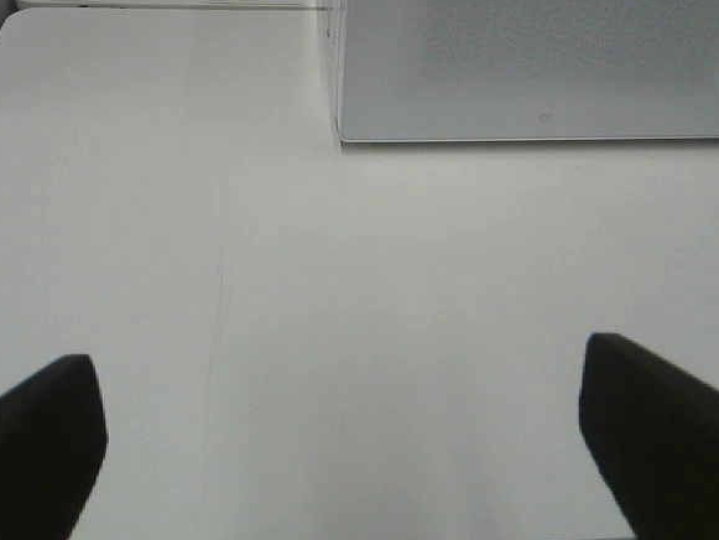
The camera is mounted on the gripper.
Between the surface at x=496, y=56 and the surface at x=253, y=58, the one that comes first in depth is the surface at x=496, y=56.
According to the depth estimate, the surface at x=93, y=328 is 16.6 in from the camera.
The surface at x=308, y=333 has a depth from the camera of 16.8 in.
